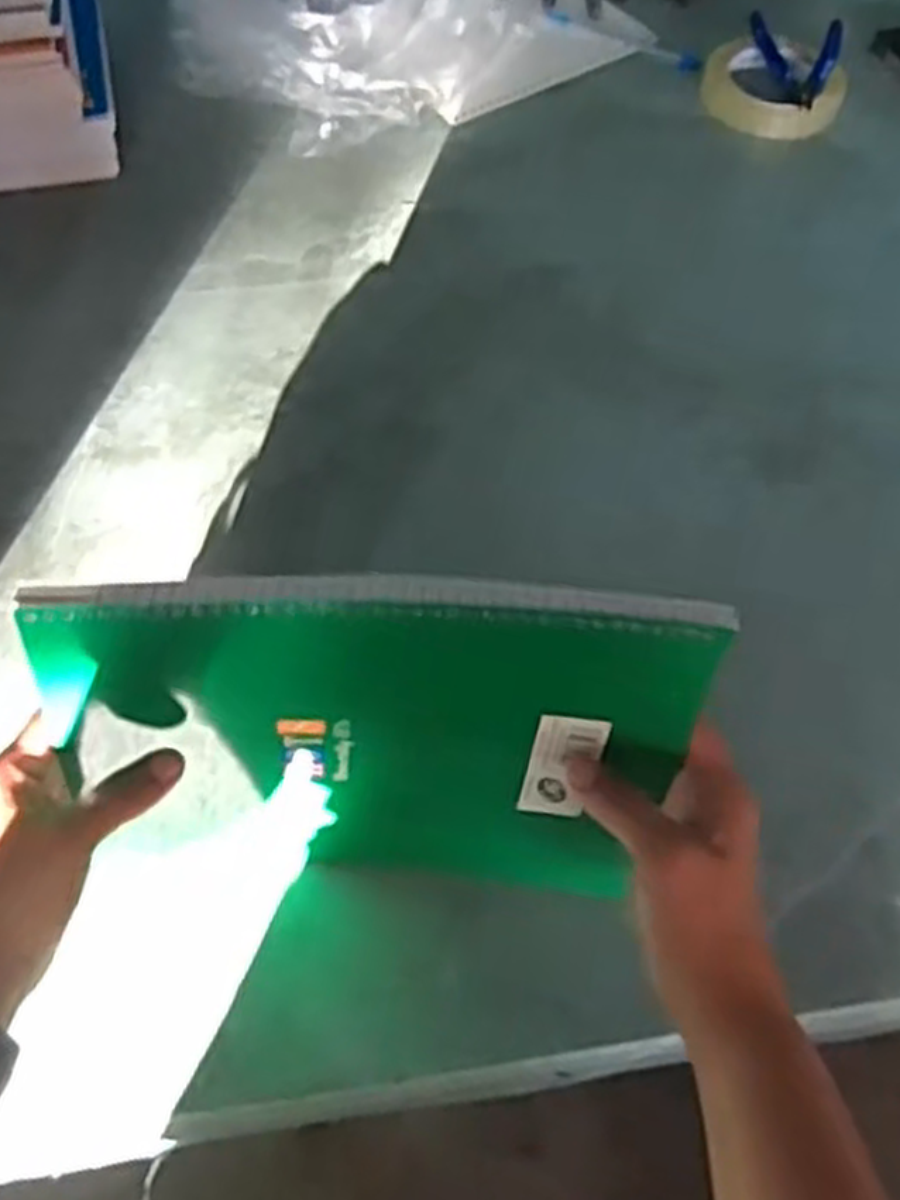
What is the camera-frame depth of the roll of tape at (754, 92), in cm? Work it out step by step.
Edge pixels: (700, 79), (843, 104)
Physical size parallel to the image plane: about 11.4 cm
Size in pixels = sqrt((843 - 700)^2 + (104 - 79)^2) = 145 px
Focal length: about 1100 px
Distance from the camera = focal length * physical size / size in pixels = 1100 * 11.4 / 145 = 86.5 cm
